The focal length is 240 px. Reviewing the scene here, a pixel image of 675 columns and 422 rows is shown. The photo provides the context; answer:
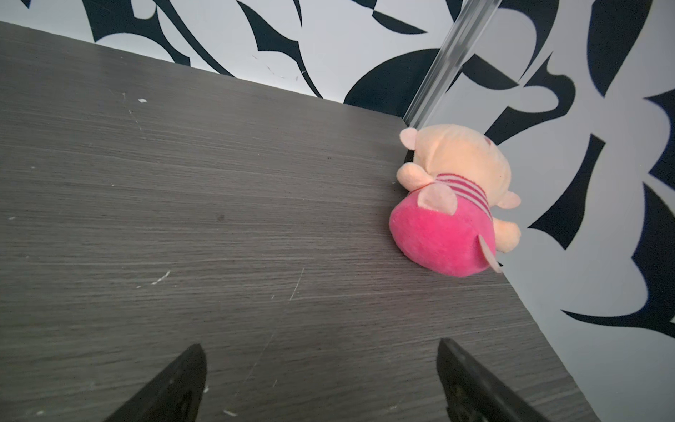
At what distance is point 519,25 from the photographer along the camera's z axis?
0.36 m

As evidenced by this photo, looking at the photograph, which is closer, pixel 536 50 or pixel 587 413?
pixel 587 413

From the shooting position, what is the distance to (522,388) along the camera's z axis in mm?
199

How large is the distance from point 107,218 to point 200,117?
0.15 meters

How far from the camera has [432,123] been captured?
507 mm

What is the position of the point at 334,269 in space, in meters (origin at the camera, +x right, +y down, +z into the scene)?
(-0.004, 0.047, 0.206)

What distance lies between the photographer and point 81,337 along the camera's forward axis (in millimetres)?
121

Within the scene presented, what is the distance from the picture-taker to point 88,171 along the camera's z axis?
0.601 ft

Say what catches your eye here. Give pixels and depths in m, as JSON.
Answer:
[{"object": "pink plush doll", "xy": [452, 204], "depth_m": 0.198}]

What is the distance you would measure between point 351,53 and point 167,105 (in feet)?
0.99

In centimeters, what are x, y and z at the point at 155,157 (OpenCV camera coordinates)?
(-17.3, -4.7, 21.5)

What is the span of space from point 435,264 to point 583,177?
218 mm

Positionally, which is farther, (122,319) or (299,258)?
(299,258)

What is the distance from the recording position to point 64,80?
23.9 centimetres

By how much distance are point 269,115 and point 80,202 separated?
223 millimetres

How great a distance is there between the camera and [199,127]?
0.26m

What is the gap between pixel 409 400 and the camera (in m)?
0.16
